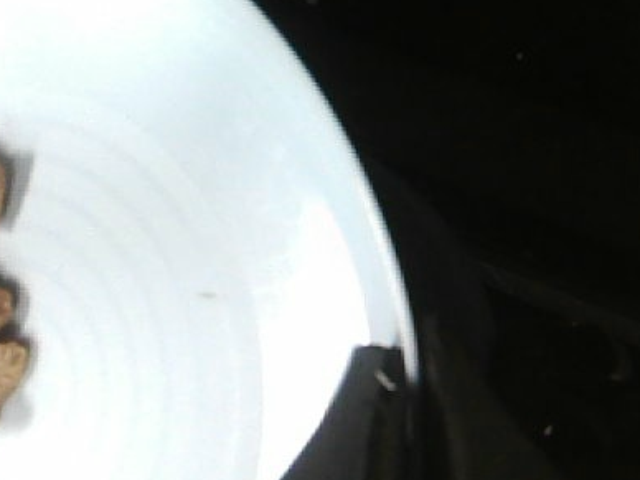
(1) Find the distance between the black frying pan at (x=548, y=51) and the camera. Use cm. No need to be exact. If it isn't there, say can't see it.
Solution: can't see it
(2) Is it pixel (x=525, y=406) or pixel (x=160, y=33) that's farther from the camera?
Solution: Pixel (x=525, y=406).
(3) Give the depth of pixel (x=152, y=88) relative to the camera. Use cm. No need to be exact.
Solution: 14 cm.
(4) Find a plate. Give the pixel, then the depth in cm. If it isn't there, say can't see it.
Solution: (x=188, y=302), 15 cm
